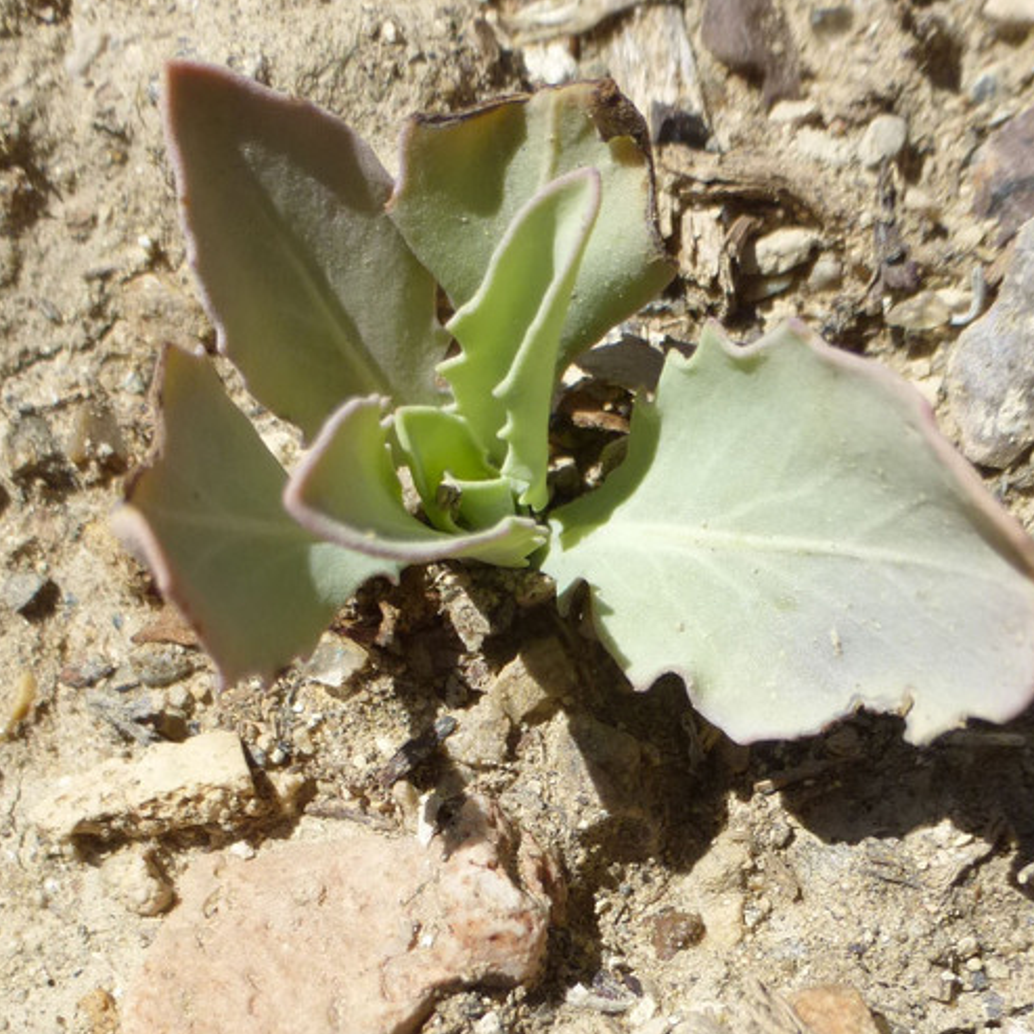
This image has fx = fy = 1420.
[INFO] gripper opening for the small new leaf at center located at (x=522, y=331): 0.9 cm.
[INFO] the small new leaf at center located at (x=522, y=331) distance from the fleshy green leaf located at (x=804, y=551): 3.1 cm.
